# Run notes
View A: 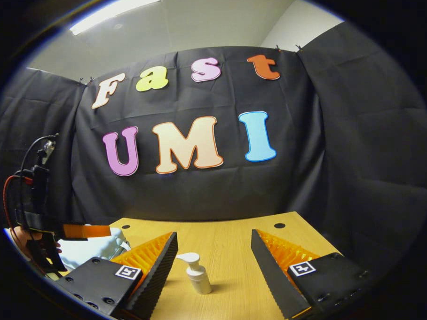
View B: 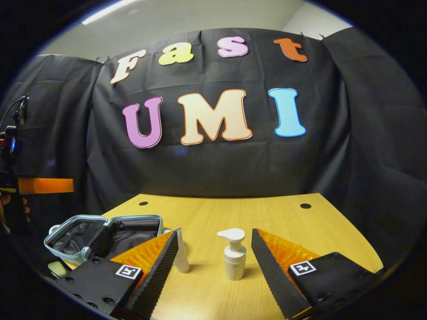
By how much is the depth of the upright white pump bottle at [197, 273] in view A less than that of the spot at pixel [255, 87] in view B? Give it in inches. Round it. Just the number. 20
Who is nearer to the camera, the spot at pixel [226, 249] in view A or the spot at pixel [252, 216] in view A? spot at pixel [226, 249] in view A
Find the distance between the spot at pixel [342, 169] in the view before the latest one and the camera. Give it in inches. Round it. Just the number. 25
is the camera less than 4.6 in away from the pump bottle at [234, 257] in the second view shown No
